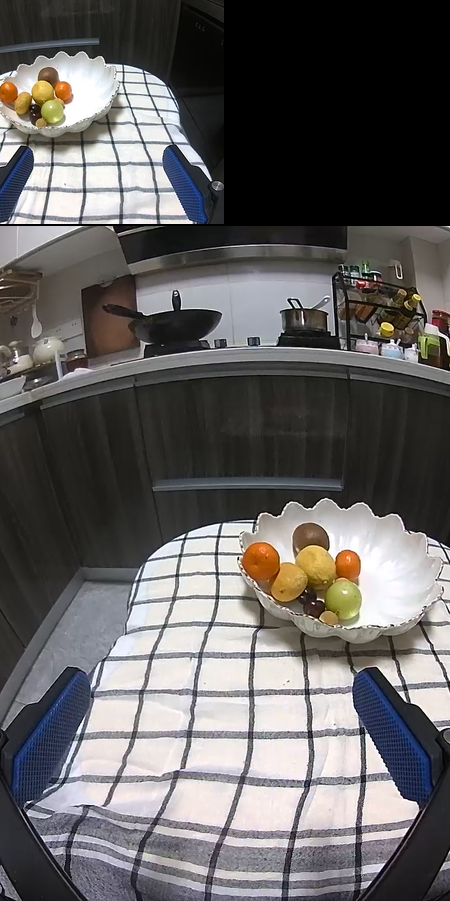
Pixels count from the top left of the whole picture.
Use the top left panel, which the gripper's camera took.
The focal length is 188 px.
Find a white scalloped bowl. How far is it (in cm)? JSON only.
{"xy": [94, 81], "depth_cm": 48.6}
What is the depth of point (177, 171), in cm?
8.9
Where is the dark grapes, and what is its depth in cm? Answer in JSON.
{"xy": [34, 115], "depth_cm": 38.3}
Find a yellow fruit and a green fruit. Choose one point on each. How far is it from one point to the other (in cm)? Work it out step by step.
Yellow fruit: at (42, 92), depth ~ 40.8 cm
Green fruit: at (52, 111), depth ~ 37.4 cm
Difference across the image ~ 5.1 cm
Depth difference = 40.8 - 37.4 = 3.4 cm
Total distance = sqrt(difference across the image**2 + depth difference**2) = sqrt(5.1**2 + 3.4**2) = 6.1 cm
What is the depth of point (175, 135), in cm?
36.3
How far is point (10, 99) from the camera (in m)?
0.387
